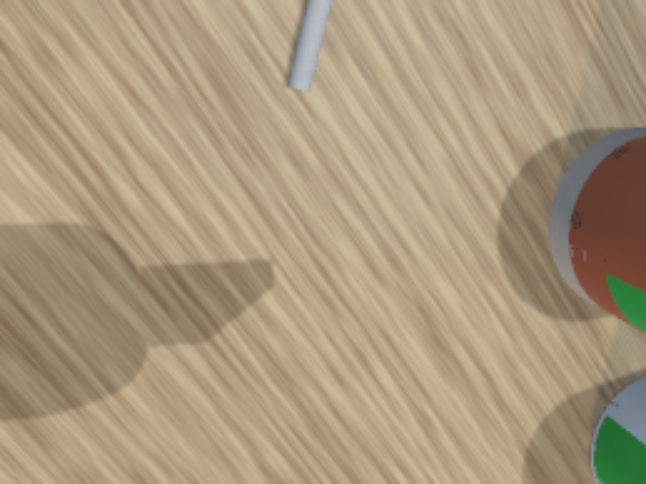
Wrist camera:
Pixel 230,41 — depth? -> 272mm
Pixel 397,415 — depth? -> 304mm
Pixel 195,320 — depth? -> 286mm
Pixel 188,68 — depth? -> 271mm
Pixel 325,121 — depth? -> 281mm
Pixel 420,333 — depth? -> 300mm
